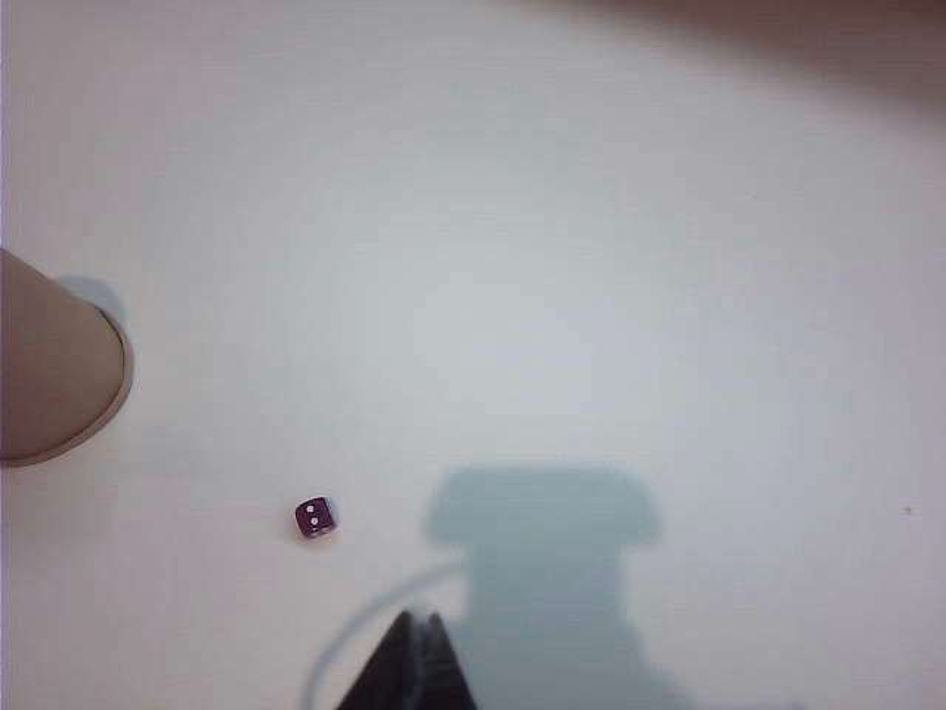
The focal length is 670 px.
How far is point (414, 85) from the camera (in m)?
0.354
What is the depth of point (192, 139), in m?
0.336
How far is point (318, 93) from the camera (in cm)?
35.0
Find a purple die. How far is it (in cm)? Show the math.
Location: (314, 519)
Edges: (309, 500), (322, 535)
Size in the image = sqrt((322 - 309)^2 + (535 - 500)^2) = 37 px
Actual size ≈ 1.4 cm
Depth = focal length * actual size / size in the image = 670 * 1.4 / 37 = 25.4 cm
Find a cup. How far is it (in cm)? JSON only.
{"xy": [56, 377], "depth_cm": 24.5}
